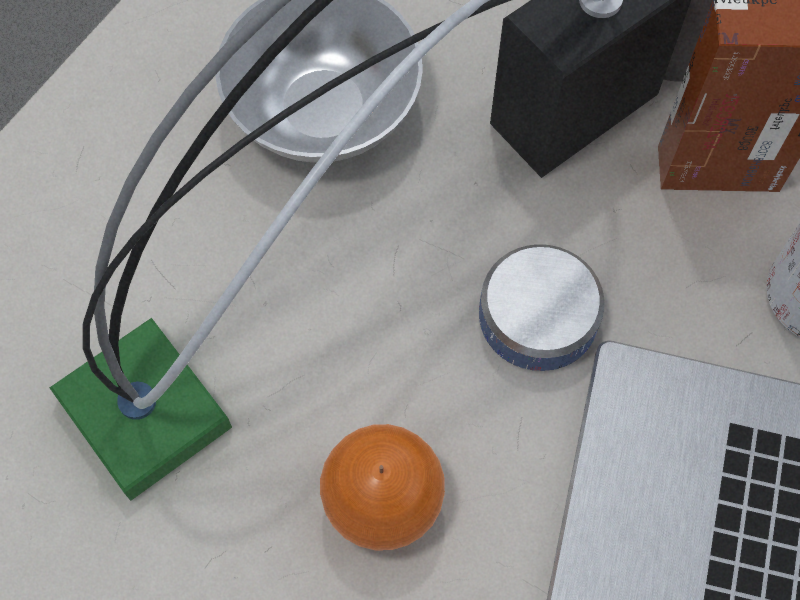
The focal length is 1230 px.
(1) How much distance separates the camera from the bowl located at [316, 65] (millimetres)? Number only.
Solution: 951
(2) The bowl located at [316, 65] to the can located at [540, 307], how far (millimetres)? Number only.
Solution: 272
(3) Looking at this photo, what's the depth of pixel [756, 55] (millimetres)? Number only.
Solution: 753
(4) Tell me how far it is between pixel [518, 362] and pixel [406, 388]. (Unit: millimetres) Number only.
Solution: 80
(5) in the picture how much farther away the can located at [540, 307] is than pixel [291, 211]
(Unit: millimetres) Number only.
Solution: 172
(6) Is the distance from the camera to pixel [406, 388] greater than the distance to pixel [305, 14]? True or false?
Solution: True
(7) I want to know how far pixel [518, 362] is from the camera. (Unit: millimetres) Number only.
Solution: 846
